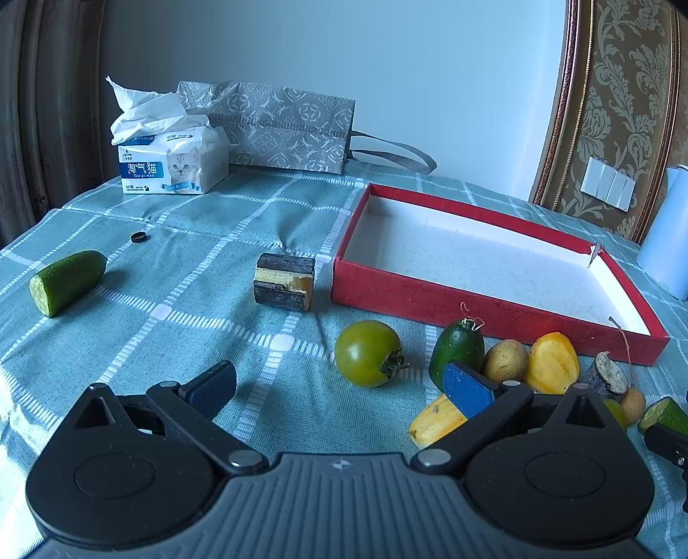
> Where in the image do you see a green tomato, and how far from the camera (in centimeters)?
[368, 352], 15.3cm
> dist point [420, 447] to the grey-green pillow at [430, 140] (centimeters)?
No grey-green pillow visible.
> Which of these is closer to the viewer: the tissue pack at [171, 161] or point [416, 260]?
point [416, 260]
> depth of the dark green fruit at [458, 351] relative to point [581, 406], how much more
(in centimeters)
8.2
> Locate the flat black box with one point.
Not in view.
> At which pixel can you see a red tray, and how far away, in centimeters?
[430, 296], 19.8cm
